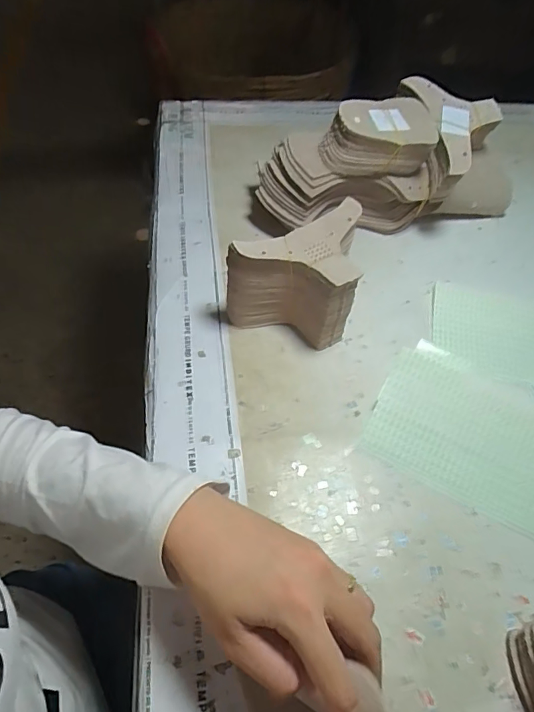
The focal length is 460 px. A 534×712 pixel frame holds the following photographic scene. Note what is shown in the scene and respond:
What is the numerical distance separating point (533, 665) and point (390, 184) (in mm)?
411

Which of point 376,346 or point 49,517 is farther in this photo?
point 376,346

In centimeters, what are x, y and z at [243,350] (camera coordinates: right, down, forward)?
(-2.1, -0.5, 41.6)

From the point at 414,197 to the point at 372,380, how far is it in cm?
21.8

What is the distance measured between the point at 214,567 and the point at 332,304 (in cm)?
22.0

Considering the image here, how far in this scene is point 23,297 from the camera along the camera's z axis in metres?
1.580

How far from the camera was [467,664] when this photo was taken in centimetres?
28.1

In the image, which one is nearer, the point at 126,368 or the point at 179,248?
the point at 179,248

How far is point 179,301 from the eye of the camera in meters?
0.445

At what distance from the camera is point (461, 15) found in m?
1.418

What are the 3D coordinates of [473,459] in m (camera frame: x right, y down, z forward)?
(0.156, 0.079, 0.351)

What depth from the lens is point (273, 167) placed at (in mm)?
482

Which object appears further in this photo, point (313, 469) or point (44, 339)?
point (44, 339)

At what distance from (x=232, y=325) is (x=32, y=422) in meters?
0.185

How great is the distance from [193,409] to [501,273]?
0.360m

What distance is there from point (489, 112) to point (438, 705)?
50.8 cm

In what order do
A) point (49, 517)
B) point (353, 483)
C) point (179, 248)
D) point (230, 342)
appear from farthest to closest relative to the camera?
point (179, 248)
point (230, 342)
point (353, 483)
point (49, 517)

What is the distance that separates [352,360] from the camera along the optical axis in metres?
0.418

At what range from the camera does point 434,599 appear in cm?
30.1

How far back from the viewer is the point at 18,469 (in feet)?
1.023

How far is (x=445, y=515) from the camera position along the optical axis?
336 mm

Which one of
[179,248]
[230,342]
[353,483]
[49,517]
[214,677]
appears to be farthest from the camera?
[179,248]

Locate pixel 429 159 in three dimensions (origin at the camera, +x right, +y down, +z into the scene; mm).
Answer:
(165, -201, 472)
